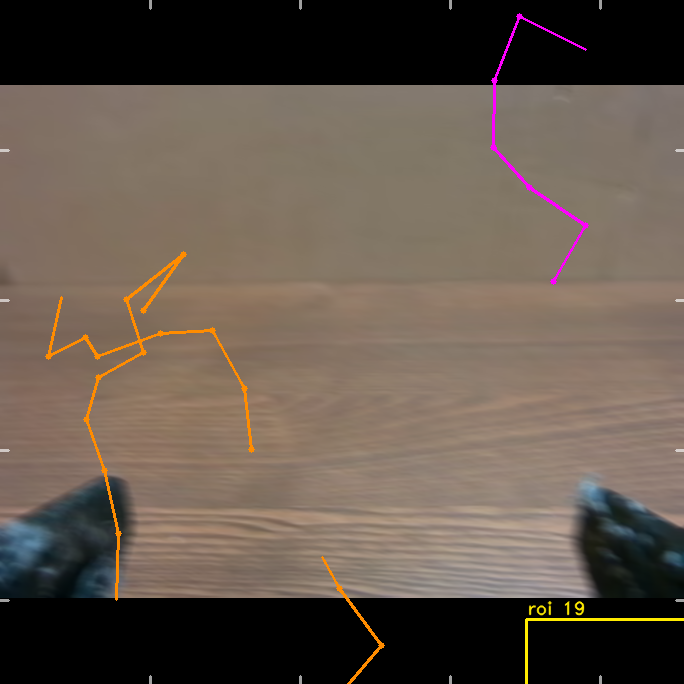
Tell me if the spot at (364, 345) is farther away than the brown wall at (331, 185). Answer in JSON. {"value": false}
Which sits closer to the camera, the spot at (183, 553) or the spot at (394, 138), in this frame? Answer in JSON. {"value": "spot at (183, 553)"}
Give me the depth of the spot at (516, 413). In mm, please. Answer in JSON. {"value_mm": 375}
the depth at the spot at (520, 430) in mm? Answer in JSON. {"value_mm": 356}
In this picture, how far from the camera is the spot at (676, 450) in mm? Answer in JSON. {"value_mm": 329}
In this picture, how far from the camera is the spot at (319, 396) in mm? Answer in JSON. {"value_mm": 407}
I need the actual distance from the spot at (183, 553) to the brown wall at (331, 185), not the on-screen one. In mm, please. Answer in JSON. {"value_mm": 439}
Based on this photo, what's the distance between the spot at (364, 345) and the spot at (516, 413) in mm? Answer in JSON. {"value_mm": 169}
